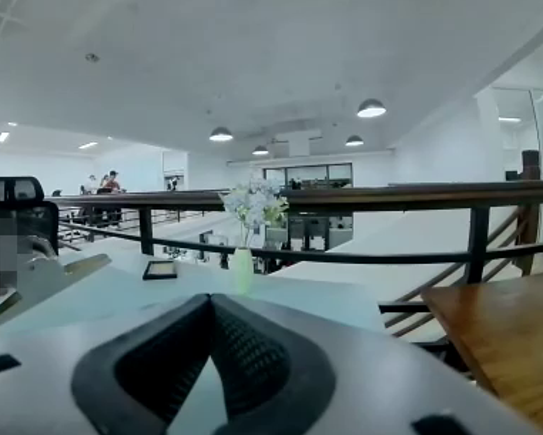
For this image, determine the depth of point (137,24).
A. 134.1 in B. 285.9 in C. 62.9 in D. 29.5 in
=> C
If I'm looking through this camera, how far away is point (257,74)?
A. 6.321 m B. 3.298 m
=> B
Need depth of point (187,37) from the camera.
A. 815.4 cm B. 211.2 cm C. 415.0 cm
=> B
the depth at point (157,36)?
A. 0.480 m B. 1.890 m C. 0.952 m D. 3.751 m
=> B
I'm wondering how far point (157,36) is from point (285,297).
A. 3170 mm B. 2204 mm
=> A
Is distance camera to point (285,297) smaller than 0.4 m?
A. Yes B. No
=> B
